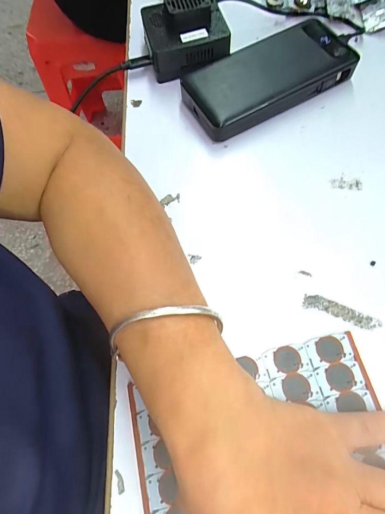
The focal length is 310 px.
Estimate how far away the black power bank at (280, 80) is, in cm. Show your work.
Opposite edges: (192, 114), (342, 40)
Physical span: about 16.3 cm
Apparent span = sqrt((342 - 192)^2 + (114 - 40)^2) = 167 px
Distance from the camera = focal length * physical span / apparent span = 310 * 16.3 / 167 = 30.3 cm
